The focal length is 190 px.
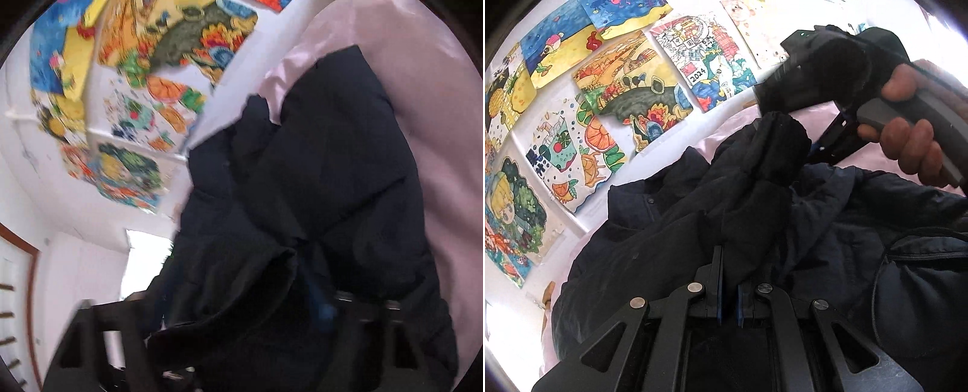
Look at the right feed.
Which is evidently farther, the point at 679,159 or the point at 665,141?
the point at 665,141

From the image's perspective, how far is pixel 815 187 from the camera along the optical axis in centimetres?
18.9

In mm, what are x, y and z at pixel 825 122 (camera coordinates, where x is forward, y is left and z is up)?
(270, -172, 141)

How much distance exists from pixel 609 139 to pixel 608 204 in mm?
249

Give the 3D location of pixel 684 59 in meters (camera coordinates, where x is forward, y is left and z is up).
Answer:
(0.453, 0.140, 0.462)

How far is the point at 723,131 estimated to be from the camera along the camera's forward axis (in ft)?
1.492

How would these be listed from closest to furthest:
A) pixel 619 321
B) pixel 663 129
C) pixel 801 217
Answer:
pixel 619 321
pixel 801 217
pixel 663 129

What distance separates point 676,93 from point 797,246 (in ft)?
1.796

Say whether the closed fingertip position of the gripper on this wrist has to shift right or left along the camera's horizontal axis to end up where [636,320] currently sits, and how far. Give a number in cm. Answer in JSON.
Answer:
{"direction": "left", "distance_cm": 3.5}

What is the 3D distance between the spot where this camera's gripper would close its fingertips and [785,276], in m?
0.059

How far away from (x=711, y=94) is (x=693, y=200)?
0.492 m

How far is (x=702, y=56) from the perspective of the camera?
476 millimetres

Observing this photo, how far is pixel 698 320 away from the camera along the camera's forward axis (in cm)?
6.6

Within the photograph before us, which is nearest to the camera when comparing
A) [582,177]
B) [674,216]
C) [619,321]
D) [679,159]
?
[619,321]

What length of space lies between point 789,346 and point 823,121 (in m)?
0.332

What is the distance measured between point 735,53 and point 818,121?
1.616 feet

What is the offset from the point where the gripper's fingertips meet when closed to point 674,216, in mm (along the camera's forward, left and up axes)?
(67, 58, 20)

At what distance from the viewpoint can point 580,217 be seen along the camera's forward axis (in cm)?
43.1

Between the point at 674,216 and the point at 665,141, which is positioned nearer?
the point at 674,216

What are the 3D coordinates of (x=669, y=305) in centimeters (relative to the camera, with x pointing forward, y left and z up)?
(6.6, 2.4, -4.3)

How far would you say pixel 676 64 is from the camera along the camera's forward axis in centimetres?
44.8

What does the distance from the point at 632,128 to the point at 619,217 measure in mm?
304

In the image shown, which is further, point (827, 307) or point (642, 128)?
point (642, 128)

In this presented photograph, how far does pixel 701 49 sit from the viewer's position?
1.520 ft

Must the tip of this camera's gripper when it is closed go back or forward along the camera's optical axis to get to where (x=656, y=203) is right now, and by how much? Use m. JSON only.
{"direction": "forward", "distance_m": 0.195}

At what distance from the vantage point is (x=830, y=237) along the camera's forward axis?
151 mm

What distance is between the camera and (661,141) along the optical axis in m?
0.514
